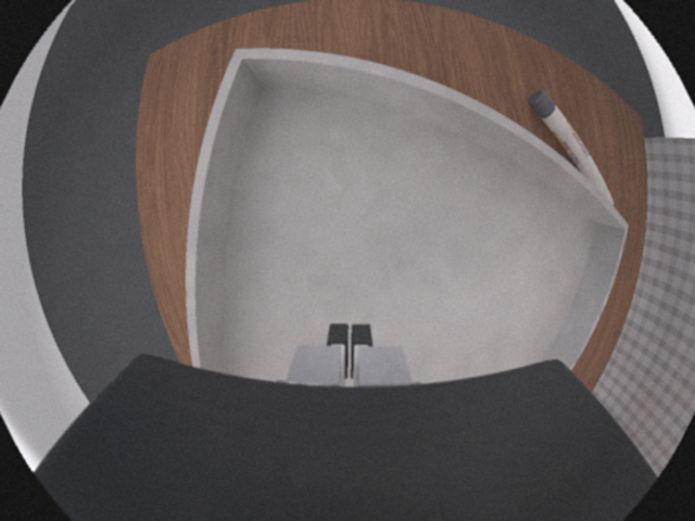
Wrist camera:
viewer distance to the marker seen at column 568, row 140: 0.099 m
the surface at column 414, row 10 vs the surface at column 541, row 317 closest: The surface at column 414, row 10
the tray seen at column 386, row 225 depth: 0.126 m
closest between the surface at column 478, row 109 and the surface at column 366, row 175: The surface at column 478, row 109
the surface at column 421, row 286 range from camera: 0.135 m
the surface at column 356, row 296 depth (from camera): 0.137 m
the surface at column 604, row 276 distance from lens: 0.111 m
